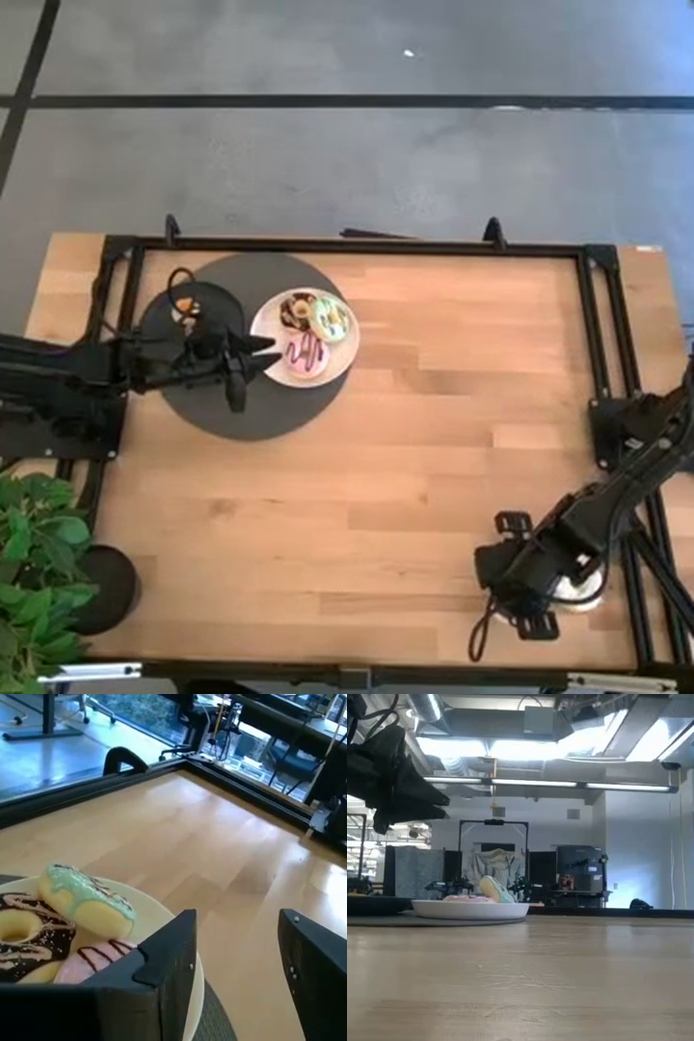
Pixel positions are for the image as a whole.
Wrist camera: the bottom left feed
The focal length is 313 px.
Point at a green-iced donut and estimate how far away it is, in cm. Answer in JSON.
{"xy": [88, 897], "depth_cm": 21.7}
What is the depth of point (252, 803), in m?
0.67
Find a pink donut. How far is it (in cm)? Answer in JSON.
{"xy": [88, 964], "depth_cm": 21.2}
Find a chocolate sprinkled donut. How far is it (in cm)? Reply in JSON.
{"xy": [7, 936], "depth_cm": 21.8}
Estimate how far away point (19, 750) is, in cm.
238.8
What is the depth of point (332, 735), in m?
0.87
